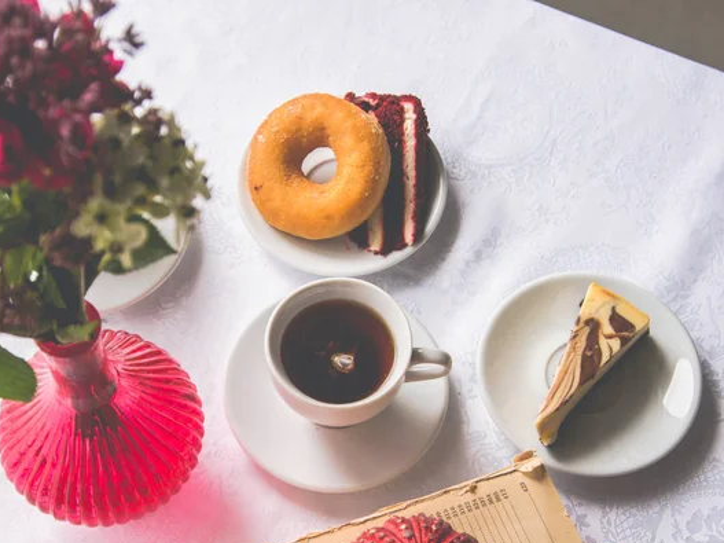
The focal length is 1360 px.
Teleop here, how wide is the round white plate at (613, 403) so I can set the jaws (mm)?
I'd put it at 141 millimetres.
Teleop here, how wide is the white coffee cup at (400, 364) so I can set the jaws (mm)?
I'd put it at 87 millimetres.
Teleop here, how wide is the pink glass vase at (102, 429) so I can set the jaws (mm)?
I'd put it at 119 millimetres.
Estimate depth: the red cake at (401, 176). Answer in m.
Looks like 0.881 metres.
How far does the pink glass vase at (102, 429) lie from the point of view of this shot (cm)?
I'd estimate 77.3 centimetres.
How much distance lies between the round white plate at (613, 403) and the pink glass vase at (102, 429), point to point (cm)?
I get 32.0 centimetres.
